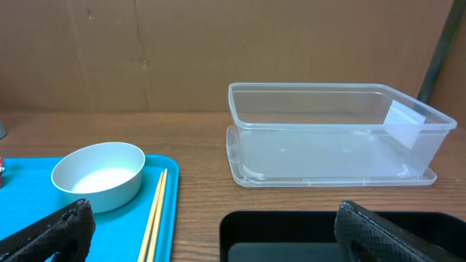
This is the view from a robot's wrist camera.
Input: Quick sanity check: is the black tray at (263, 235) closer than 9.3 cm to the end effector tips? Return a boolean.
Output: false
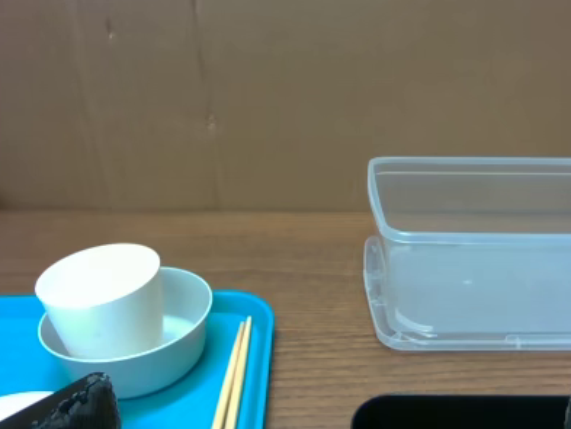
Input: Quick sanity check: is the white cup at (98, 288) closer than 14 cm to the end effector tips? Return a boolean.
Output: false
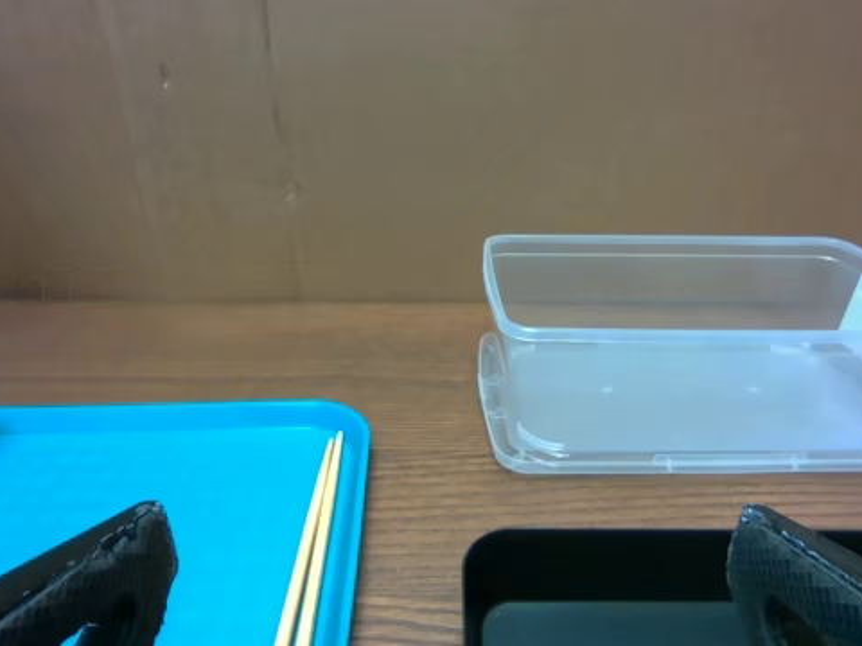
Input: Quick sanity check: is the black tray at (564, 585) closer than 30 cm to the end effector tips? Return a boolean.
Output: true
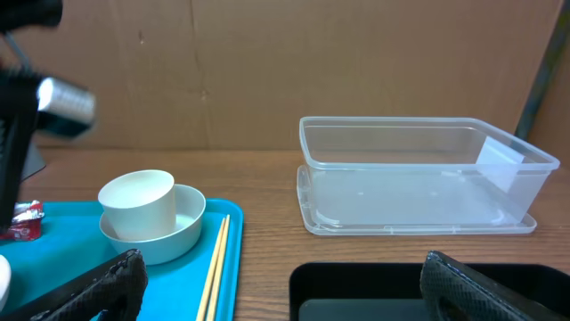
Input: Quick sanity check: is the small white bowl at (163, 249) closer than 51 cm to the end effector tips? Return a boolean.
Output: true
